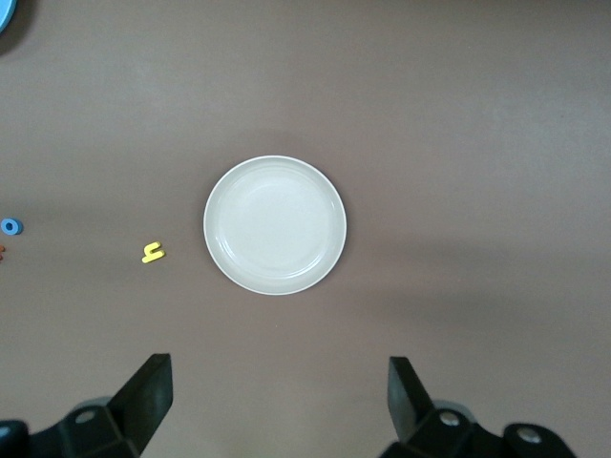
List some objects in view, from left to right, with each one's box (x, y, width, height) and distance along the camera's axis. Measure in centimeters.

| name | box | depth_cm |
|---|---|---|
| blue plastic object | [0, 219, 23, 17] | 54.3 |
| white plate | [203, 156, 144, 139] | 53.3 |

